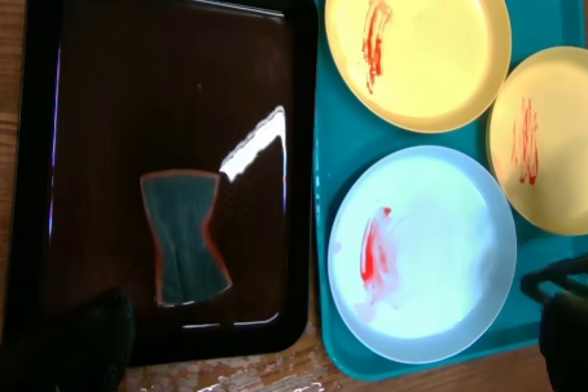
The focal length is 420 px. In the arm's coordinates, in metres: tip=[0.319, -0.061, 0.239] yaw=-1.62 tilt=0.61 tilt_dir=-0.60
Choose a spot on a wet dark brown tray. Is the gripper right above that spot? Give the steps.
Wet dark brown tray: pixel (171, 44)
Spot straight below the gripper: (225, 219)
Gap right in the picture: about -0.043 m
Gap up in the picture: about 0.131 m
Picture right, in the arm's axes = (cos(yaw), sin(yaw)) = (cos(-1.62), sin(-1.62)) = (-0.049, -0.999)
Picture up, in the arm's axes = (-sin(yaw), cos(yaw)) = (0.999, -0.049)
Move = gap right * picture right + gap up * picture up = -0.043 * (-0.049, -0.999) + 0.131 * (0.999, -0.049) = (0.133, 0.037) m
Target = tip + move = (0.319, -0.061) + (0.133, 0.037) = (0.452, -0.024) m
Distance to move = sqrt(0.133^2 + 0.037^2) = 0.138 m
Lined up (within 0.02 m)? 0.138 >= 0.02, so no
